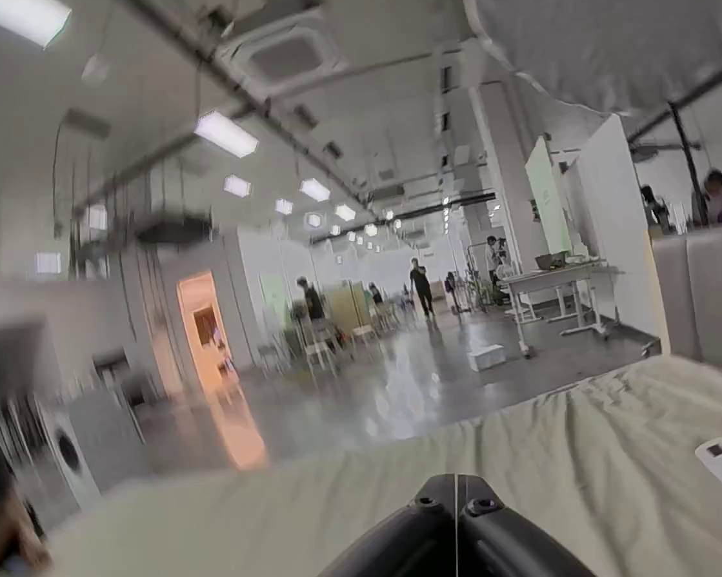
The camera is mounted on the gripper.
Query: Range to the surface at (235,38)? Tell me briefly.
Result: Estimated at 268 centimeters.
Query: Range to the surface at (191,188)? Tell me briefly.
Result: Estimated at 716 centimeters.
Query: Range to the surface at (579,225)? Tell me briefly.
Result: Estimated at 343 centimeters.
Query: Range to the surface at (422,220)? Tell me briefly.
Result: Estimated at 738 centimeters.
Query: Range to the surface at (696,423)? Tell me briefly.
Result: Estimated at 43 centimeters.
Query: Range to the surface at (179,162)? Tell me briefly.
Result: Estimated at 675 centimeters.
Query: Distance, the surface at (213,307) to the surface at (579,225)? Tell me briefly.
Result: Best guess: 685 centimeters.
